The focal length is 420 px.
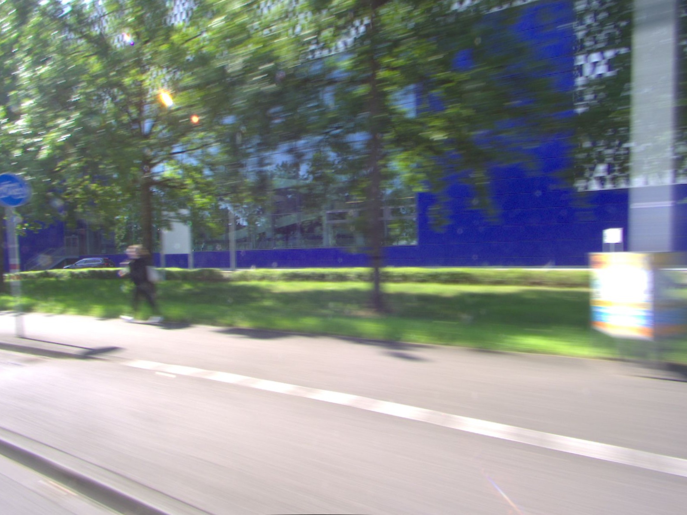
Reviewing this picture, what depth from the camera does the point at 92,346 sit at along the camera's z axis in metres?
6.58

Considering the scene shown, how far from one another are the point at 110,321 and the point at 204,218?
9929 mm

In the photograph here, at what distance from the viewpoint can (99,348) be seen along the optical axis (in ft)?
21.0

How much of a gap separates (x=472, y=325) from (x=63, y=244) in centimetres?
5528

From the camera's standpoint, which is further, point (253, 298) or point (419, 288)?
point (419, 288)

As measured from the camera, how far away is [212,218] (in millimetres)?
18085

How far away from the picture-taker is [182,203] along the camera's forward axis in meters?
18.0

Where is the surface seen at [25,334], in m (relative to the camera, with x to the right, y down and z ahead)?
(-6.17, 1.43, 7.79)

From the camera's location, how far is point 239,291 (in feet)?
56.0

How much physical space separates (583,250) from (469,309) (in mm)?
20462

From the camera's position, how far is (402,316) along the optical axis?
32.2 ft

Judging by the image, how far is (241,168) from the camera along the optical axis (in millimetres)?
8876

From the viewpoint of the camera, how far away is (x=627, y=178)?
11191 mm

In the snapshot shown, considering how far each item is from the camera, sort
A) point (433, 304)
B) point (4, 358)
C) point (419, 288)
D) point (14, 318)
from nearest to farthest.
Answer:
point (4, 358) < point (14, 318) < point (433, 304) < point (419, 288)

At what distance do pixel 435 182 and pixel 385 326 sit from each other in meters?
7.89

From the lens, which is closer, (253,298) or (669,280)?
(669,280)

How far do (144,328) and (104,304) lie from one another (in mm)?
5095

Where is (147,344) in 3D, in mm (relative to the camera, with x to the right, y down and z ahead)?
(-3205, 1374, 6675)

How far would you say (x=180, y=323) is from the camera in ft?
27.8

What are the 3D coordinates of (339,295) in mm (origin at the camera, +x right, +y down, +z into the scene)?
(-167, 1298, 15073)

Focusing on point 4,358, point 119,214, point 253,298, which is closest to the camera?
point 4,358

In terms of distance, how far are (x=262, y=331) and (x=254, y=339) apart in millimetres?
638

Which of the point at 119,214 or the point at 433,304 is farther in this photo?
the point at 119,214
